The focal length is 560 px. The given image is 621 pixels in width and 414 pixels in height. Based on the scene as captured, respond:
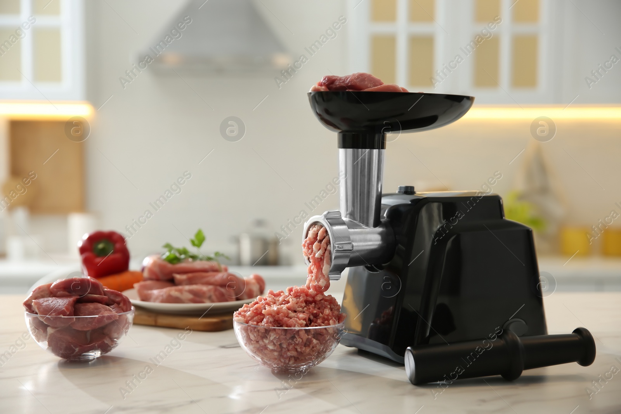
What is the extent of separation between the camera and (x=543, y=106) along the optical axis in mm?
2730

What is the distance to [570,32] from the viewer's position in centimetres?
280

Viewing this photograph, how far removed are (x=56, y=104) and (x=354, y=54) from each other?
148cm

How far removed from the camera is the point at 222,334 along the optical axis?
3.39 feet

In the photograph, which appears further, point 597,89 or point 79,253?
point 597,89

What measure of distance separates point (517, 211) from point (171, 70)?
1.90m

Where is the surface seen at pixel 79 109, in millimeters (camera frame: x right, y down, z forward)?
(-1190, -502, 2865)

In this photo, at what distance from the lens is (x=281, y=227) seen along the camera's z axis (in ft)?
9.70

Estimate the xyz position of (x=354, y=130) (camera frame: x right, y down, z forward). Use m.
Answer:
(0.07, -0.12, 0.85)

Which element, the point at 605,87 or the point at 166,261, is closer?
the point at 166,261

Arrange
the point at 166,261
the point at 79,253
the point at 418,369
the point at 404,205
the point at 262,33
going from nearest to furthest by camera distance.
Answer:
1. the point at 418,369
2. the point at 404,205
3. the point at 166,261
4. the point at 79,253
5. the point at 262,33

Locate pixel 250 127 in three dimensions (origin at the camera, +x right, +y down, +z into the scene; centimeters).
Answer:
(-32, -42, 294)

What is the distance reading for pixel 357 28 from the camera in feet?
8.51

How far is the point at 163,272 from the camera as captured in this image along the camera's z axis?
1.13 metres

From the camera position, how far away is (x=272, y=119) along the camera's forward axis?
9.67 ft

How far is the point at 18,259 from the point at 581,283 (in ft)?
8.59

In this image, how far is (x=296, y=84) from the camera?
9.66 ft

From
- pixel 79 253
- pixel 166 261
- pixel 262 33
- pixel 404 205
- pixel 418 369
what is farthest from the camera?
pixel 262 33

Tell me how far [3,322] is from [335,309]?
28.4 inches

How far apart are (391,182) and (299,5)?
1050 mm

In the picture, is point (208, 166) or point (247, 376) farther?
point (208, 166)

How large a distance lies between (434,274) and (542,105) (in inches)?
83.7

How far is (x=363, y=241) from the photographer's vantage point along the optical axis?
0.83m
